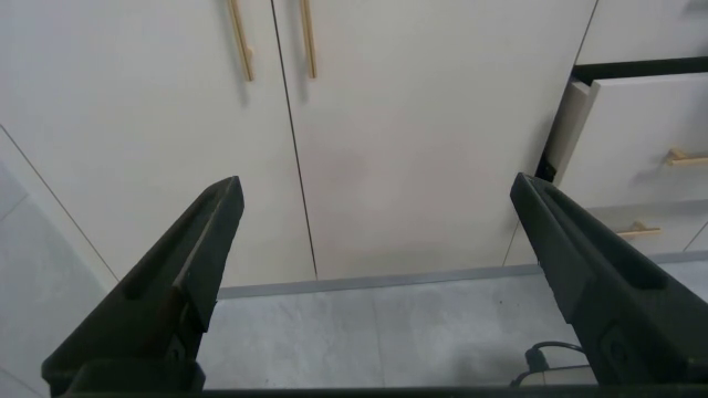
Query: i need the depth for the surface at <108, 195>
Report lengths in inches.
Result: 20.7 in.
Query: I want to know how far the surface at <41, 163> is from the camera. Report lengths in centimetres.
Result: 47.9 cm.
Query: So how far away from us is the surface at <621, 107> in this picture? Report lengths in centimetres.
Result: 48.2 cm.
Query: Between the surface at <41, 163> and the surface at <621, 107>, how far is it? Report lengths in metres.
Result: 0.779 m.
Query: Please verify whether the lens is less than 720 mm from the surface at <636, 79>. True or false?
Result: True.
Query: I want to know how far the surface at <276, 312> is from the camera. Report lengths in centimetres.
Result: 80.3 cm.
